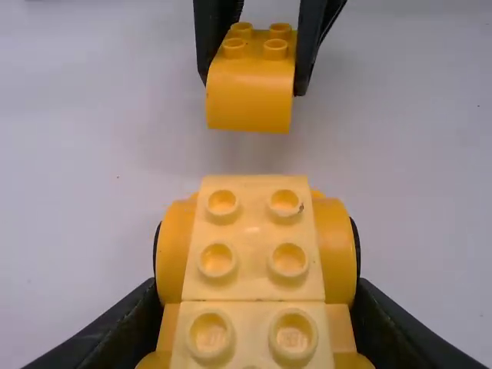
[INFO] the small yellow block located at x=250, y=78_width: 0.031 m
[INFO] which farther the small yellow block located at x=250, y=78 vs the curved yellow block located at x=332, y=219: The small yellow block
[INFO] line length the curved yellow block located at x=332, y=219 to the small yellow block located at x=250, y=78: 0.058 m
